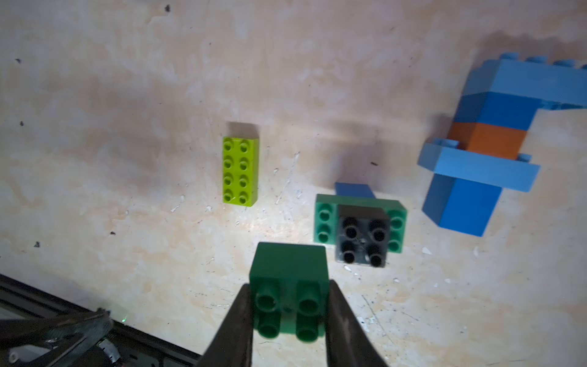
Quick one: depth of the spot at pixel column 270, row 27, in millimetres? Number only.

188

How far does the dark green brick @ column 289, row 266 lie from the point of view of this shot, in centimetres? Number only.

8.4

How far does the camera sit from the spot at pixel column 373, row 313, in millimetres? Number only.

226

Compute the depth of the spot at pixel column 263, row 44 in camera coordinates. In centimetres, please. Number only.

19.2

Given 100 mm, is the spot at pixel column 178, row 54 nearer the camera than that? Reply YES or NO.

NO

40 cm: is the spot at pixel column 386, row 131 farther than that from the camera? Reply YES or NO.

NO

